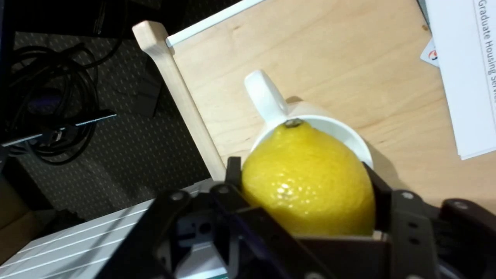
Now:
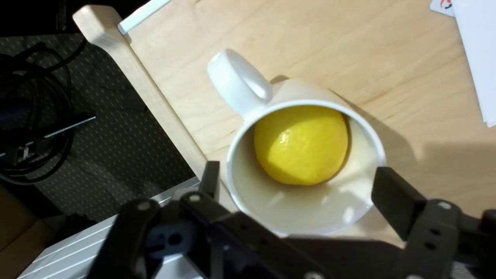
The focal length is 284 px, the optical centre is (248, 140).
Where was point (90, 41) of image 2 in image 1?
[142, 49]
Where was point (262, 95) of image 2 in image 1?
[283, 108]
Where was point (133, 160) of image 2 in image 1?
[133, 163]
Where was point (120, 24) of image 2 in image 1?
[167, 38]
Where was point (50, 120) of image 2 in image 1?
[75, 112]
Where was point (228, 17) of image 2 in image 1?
[258, 44]
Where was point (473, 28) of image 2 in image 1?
[453, 77]
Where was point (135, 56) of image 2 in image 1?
[176, 66]
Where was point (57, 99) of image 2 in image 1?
[86, 94]
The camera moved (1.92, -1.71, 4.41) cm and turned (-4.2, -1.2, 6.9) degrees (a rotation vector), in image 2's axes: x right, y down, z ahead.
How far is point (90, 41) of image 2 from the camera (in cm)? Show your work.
Match in image 1: (142, 49)
Lens distortion: small
With the camera's turn undone = (142, 49) rotated by (4.2, 1.2, -6.9) degrees = (135, 40)
Disparity in x = 135 - 90 = 45 px
Pixels from centre = 135 - 248 = -113 px
Depth = (focal length * move right - pixels from centre * move ahead) / disparity = (284 * 1.92 - (-113) * 4.41) / 45 = (545.28 - (-498.33)) / 45 = 1043.61 / 45 = 23.2 cm
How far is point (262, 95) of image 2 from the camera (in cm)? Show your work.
Match in image 1: (283, 108)
Lens distortion: small
With the camera's turn undone = (283, 108) rotated by (4.2, 1.2, -6.9) degrees = (284, 82)
Disparity in x = 284 - 262 = 22 px
Pixels from centre = 284 - 248 = 36 px
Depth = (focal length * move right - pixels from centre * move ahead) / disparity = (284 * 1.92 - 36 * 4.41) / 22 = (545.28 - 158.76) / 22 = 386.52 / 22 = 17.6 cm
